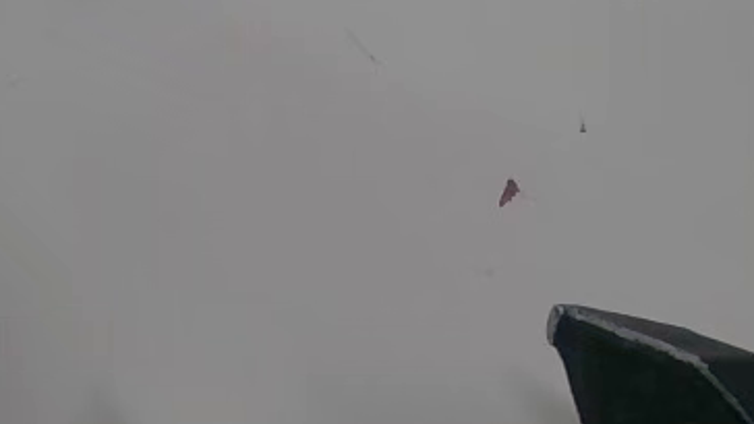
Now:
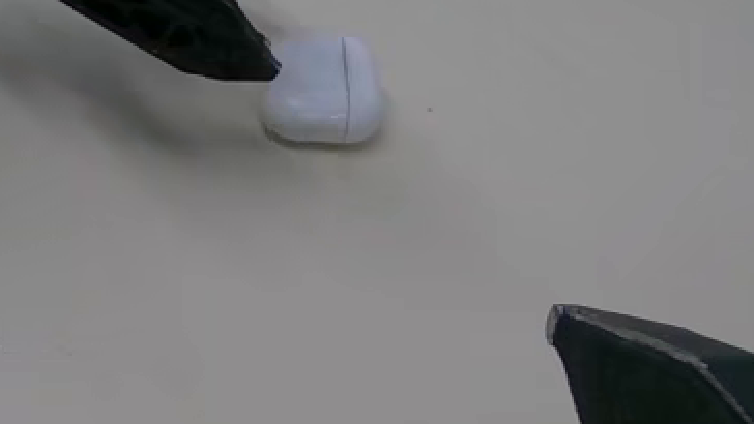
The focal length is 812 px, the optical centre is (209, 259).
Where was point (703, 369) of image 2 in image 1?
on the gripper
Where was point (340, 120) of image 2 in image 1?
out of view
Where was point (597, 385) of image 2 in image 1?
on the gripper
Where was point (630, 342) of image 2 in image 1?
on the gripper
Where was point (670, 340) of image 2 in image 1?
on the gripper
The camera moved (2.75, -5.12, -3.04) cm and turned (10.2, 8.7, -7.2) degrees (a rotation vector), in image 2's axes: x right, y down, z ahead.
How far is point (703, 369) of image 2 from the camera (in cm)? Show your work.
In image 1: it moves with the camera, so can't triangulate
Depth ~ 7.3 cm
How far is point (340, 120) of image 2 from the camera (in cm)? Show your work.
In image 1: out of view, so can't triangulate
Depth ~ 28.8 cm
